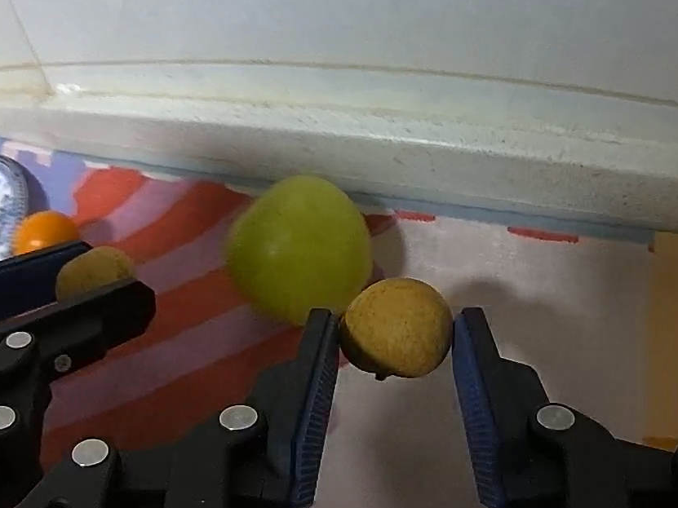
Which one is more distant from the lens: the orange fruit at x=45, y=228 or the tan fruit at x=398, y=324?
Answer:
The orange fruit
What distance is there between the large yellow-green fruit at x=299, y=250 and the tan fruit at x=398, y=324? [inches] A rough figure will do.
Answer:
2 in
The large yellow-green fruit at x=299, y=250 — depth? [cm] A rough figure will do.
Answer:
15 cm
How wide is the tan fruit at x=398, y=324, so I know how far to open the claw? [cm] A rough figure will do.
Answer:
3 cm
